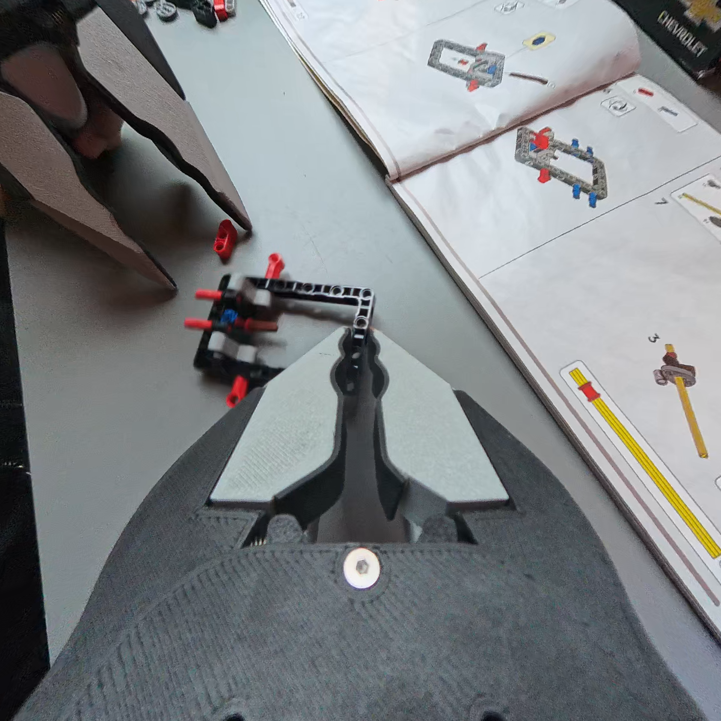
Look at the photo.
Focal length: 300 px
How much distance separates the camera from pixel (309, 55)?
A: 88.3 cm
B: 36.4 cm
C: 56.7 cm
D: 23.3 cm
D
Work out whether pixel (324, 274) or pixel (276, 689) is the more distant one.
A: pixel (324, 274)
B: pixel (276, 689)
A
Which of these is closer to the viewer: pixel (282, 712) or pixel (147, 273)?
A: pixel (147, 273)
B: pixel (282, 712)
B
